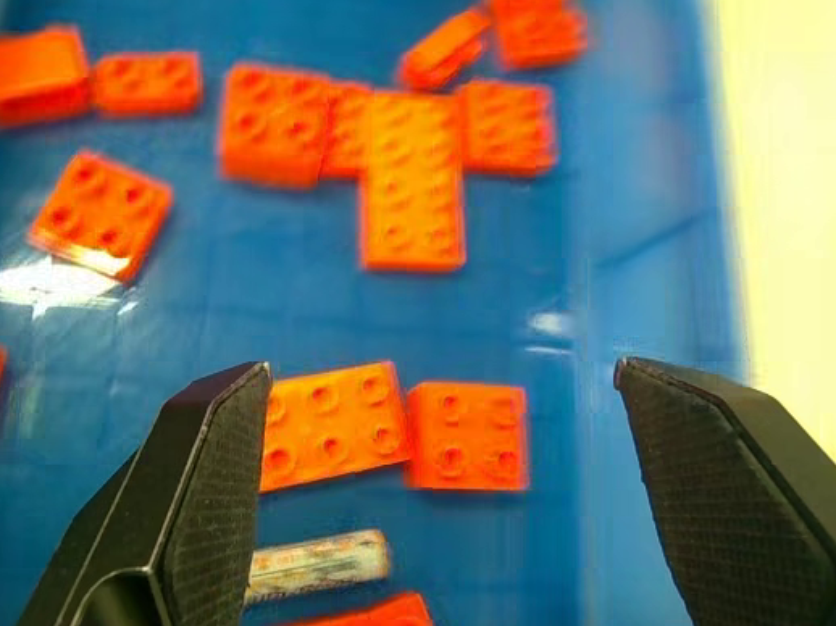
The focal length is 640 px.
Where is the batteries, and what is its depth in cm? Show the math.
Position in the image: (320, 563)
Edge pixels: (310, 540), (320, 589)
Size in the image = sqrt((320 - 310)^2 + (589 - 540)^2) = 50 px
True size ≈ 1.3 cm
Depth = focal length * true size / size in the image = 640 * 1.3 / 50 = 16.6 cm
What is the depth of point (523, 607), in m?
0.181
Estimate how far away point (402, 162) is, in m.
0.208
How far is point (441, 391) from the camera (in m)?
0.186
